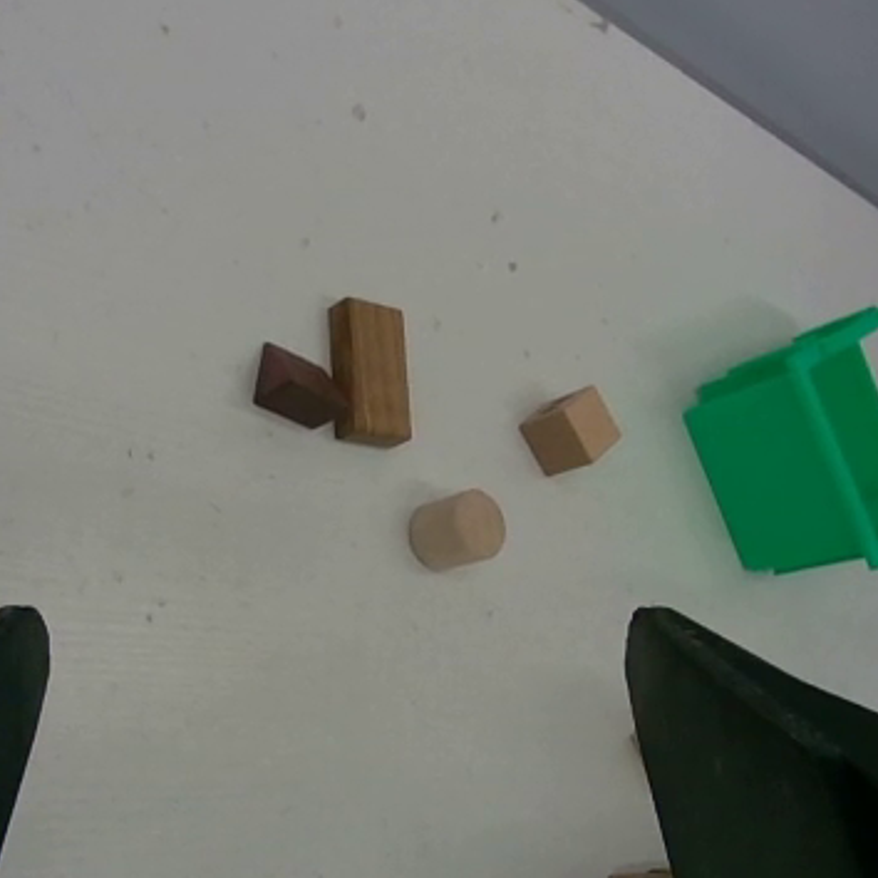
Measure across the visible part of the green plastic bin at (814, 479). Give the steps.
True span ≈ 12.1 cm
Opposite edges: (781, 349), (866, 561)
Span in the image = √((866 - 781)² + (561 - 349)²) = 228 px
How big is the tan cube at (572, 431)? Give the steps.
True span ≈ 4.0 cm
Opposite edges: (534, 451), (609, 413)
Span in the image = √((609 - 534)² + (451 - 413)²) = 84 px
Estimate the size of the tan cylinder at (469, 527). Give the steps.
True span ≈ 3.9 cm
Opposite edges: (413, 546), (503, 516)
Span in the image = √((503 - 413)² + (546 - 516)²) = 95 px
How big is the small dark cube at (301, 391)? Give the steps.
True span ≈ 3.6 cm
Opposite edges: (260, 372), (343, 411)
Span in the image = √((343 - 260)² + (411 - 372)²) = 92 px
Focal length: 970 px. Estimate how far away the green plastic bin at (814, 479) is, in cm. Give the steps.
Distance = focal length · true span / span in the image = 970 · 12.1 / 228 = 51.5 cm
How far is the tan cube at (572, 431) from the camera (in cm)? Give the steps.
Distance = focal length · true span / span in the image = 970 · 4.0 / 84 = 46.2 cm
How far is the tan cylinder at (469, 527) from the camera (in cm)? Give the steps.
Distance = focal length · true span / span in the image = 970 · 3.9 / 95 = 39.8 cm
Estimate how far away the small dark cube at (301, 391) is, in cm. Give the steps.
Distance = focal length · true span / span in the image = 970 · 3.6 / 92 = 38.0 cm
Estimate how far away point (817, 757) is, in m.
0.085
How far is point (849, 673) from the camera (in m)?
0.613
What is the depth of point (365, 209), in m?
0.438
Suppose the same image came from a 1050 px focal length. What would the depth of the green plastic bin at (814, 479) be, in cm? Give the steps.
Distance = focal length · true span / span in the image = 1050 · 12.1 / 228 = 55.7 cm
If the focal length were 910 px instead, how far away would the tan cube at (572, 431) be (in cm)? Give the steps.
Distance = focal length · true span / span in the image = 910 · 4.0 / 84 = 43.3 cm
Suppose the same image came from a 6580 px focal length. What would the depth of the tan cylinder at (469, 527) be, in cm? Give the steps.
Distance = focal length · true span / span in the image = 6580 · 3.9 / 95 = 270.1 cm
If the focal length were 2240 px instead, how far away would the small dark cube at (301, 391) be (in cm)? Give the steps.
Distance = focal length · true span / span in the image = 2240 · 3.6 / 92 = 87.7 cm
